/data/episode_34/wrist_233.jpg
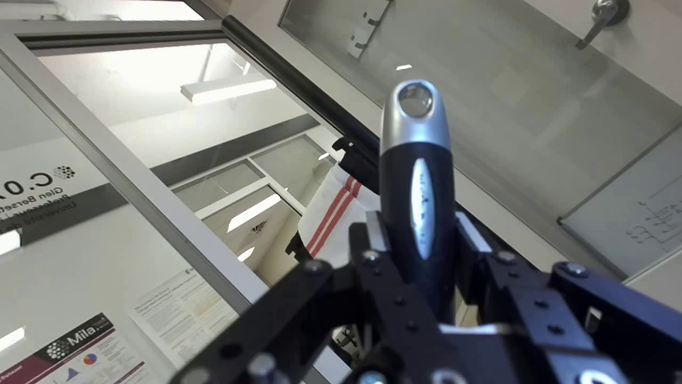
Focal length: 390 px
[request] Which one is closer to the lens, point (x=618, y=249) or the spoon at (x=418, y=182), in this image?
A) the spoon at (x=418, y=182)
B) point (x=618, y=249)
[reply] A
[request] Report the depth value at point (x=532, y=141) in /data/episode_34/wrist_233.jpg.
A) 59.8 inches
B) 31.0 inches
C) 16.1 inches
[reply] A
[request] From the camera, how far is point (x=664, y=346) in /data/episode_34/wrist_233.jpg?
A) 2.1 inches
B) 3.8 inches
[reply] B
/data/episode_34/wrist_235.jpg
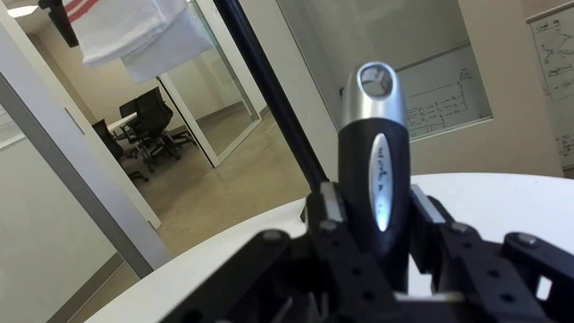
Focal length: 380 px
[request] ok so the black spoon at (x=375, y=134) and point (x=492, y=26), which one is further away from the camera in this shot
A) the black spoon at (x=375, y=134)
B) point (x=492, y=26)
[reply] B
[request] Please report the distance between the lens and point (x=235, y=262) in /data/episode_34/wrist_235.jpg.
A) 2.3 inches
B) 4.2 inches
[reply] B
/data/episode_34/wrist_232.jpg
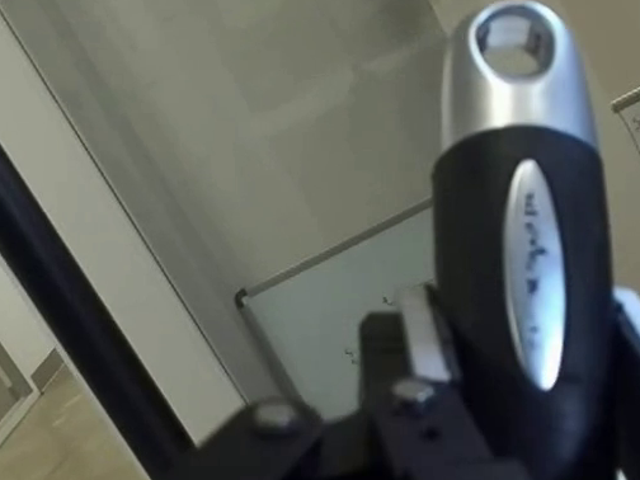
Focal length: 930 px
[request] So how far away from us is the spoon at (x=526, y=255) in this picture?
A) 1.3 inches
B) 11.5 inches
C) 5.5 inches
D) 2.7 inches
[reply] C
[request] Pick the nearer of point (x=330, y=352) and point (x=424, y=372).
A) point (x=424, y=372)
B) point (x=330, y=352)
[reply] A
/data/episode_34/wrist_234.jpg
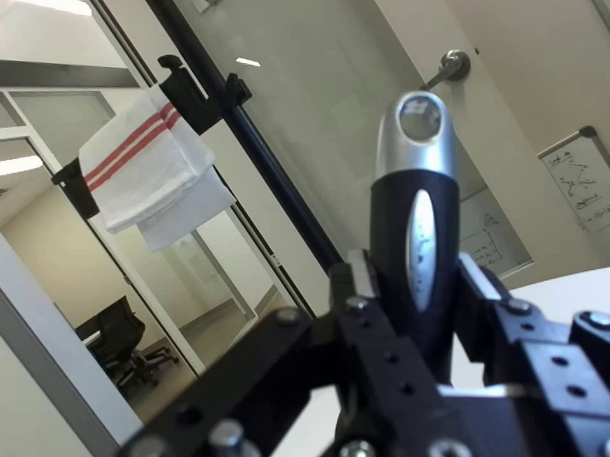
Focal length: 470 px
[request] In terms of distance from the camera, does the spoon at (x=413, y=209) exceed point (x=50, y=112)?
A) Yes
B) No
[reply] B
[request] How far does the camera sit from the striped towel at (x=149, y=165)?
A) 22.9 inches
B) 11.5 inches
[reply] A
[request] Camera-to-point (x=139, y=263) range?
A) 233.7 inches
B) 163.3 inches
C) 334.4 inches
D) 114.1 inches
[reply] B
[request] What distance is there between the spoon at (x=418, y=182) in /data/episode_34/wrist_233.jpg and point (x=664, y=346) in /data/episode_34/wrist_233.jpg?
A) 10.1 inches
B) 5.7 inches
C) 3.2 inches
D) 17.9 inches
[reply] C
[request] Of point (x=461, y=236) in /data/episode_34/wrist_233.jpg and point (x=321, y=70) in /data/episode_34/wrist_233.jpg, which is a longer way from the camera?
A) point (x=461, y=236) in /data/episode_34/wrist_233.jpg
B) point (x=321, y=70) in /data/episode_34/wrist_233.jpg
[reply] B
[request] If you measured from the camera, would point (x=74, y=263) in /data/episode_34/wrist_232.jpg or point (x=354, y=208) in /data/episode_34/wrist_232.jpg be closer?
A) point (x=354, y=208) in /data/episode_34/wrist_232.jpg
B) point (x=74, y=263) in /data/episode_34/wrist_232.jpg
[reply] B
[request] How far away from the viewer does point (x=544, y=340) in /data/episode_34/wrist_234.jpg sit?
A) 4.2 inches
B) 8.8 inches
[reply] A
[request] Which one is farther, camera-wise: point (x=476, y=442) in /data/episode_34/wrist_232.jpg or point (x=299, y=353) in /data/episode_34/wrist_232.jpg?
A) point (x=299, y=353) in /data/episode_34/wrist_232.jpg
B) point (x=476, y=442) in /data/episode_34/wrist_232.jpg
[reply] A
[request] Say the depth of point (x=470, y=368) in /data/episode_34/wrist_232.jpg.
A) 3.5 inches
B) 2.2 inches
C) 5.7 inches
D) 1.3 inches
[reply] C
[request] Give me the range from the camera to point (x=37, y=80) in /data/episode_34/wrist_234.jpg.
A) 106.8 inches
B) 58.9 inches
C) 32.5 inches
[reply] A
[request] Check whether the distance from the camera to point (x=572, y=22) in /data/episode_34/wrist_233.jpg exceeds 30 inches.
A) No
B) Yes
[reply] B
